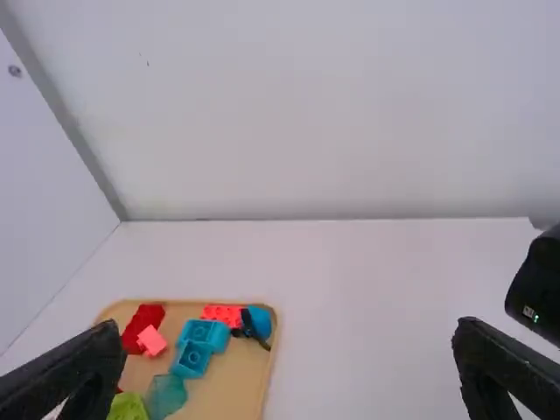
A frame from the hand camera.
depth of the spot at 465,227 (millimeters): 502
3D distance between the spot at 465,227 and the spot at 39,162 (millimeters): 657
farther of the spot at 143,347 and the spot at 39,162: spot at 39,162
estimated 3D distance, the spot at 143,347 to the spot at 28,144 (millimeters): 360
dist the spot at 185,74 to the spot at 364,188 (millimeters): 324
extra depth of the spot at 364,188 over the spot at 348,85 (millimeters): 89
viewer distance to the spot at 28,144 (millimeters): 511
